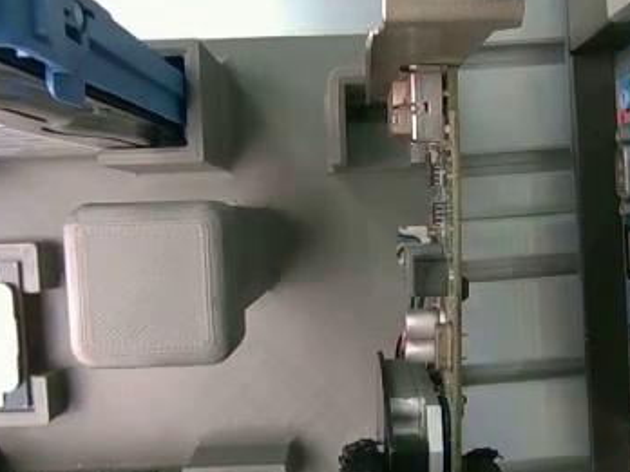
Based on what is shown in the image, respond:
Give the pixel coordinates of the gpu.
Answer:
(433, 272)

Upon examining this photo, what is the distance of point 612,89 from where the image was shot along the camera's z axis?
0.240 meters

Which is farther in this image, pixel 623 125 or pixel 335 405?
pixel 335 405

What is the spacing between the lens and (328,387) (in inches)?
10.52

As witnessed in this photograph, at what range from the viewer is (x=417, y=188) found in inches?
10.32

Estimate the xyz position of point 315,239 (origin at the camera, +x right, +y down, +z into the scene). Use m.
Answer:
(0.001, 0.001, 0.266)

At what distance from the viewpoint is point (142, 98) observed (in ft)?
0.623

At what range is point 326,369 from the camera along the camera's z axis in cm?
26.7

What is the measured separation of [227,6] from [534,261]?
149 millimetres

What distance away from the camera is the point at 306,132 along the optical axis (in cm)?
26.4

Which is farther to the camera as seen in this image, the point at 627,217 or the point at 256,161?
the point at 256,161

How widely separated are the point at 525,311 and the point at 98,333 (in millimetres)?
183

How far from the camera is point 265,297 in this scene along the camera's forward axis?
26.8 cm

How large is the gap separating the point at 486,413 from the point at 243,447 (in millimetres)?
93

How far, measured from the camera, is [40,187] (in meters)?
0.270

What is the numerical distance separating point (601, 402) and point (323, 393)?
102 millimetres

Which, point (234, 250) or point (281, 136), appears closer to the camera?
point (234, 250)

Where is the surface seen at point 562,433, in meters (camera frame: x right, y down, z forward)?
(0.096, 0.076, 0.266)
